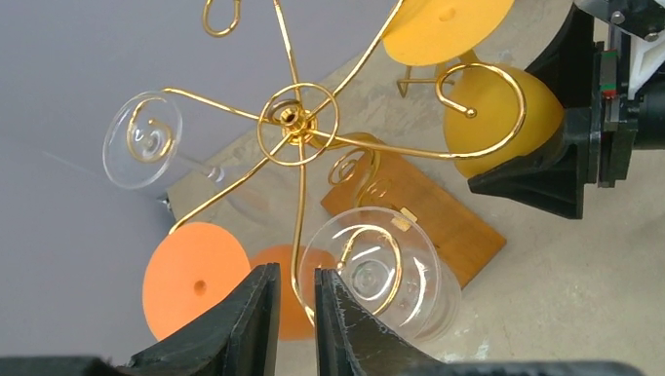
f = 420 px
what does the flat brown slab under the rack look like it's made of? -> it looks like it's made of wood.
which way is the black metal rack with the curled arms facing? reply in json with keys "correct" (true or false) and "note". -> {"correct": false, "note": "the rack with the curled arms is gold, not black"}
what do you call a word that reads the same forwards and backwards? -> it's called a palindrome.
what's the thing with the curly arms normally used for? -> holding stemmed glasses
I need to know if the surface at (157, 361) is closer than 3 centimetres to the camera. Return a boolean. -> false
